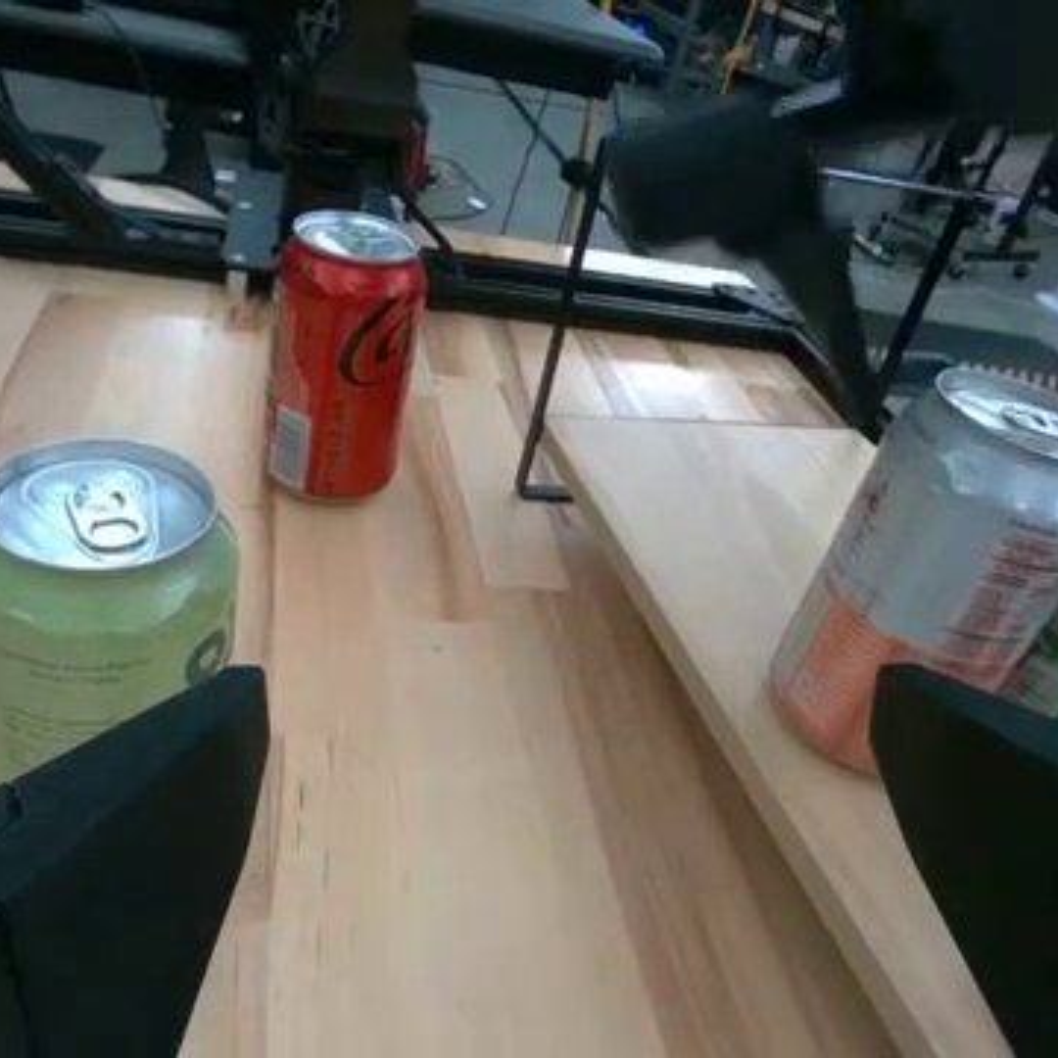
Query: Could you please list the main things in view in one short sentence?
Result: There are several drink cans, a wooden table, a raised wooden board, a thin black metal support and dark gripper fingers.
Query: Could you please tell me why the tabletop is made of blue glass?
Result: It isn't; it's light brown wood.
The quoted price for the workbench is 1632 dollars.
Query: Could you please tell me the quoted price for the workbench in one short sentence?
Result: The quoted price for the workbench is 1632 dollars.
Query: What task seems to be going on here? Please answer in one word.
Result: Sorting
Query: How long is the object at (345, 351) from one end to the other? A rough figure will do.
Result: 13 centimeters
